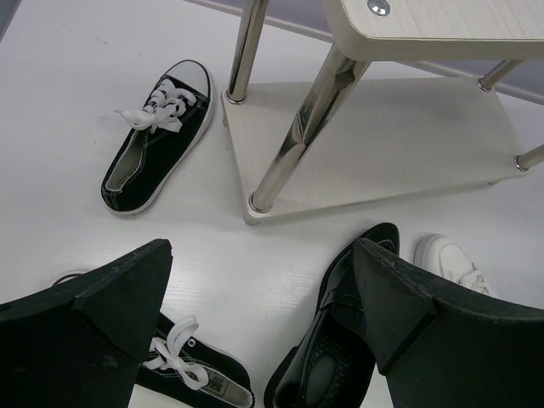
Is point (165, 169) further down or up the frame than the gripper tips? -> up
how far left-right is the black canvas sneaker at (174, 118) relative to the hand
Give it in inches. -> 4.9 inches left
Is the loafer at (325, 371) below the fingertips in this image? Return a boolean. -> true
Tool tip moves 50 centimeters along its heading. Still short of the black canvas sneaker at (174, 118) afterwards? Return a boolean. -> false
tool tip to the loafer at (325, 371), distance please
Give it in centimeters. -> 27.2 centimeters
